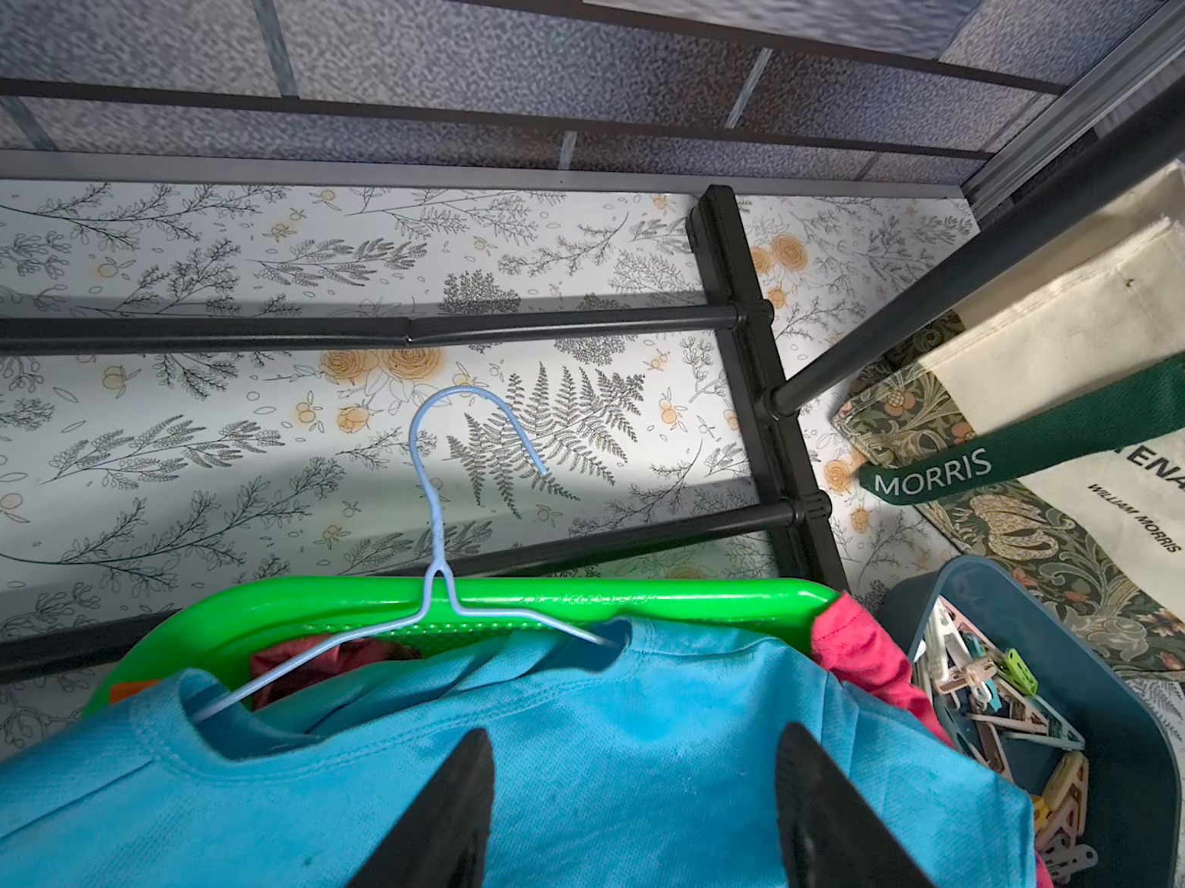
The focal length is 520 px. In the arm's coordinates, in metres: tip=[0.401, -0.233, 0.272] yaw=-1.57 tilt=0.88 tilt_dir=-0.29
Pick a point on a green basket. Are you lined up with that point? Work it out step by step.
Green basket: at (256, 616)
Where the gripper would land if lowered straight down: (516, 699)
Error right in the image: about -0.109 m
Error up in the image: about 0.032 m
Image right, in the arm's axes = (cos(yaw), sin(yaw)) = (cos(-1.57), sin(-1.57)) = (0.001, -1.000)
Image up, in the arm's axes = (-sin(yaw), cos(yaw)) = (1.000, 0.001)
Move = error right * image right + error up * image up = -0.109 * (0.001, -1.000) + 0.032 * (1.000, 0.001) = (0.032, 0.109) m
Goal = tip + move = (0.401, -0.233) + (0.032, 0.109) = (0.433, -0.124) m
Distance to move = sqrt(0.032^2 + 0.109^2) = 0.114 m
Lined up (within 0.02 m)? 0.114 >= 0.02, so no
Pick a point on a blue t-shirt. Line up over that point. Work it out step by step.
Blue t-shirt: at (149, 813)
Where the gripper would land if lowered straight down: (516, 699)
Error right in the image: about -0.120 m
Error up in the image: about -0.028 m
Image right, in the arm's axes = (cos(yaw), sin(yaw)) = (cos(-1.57), sin(-1.57)) = (0.001, -1.000)
Image up, in the arm's axes = (-sin(yaw), cos(yaw)) = (1.000, 0.001)
Move = error right * image right + error up * image up = -0.120 * (0.001, -1.000) + (-0.028) * (1.000, 0.001) = (-0.028, 0.120) m
Goal = tip + move = (0.401, -0.233) + (-0.028, 0.120) = (0.373, -0.113) m
Distance to move = sqrt((-0.028)^2 + 0.120^2) = 0.123 m
Lined up before moving (within 0.02 m)? 0.123 >= 0.02, so no
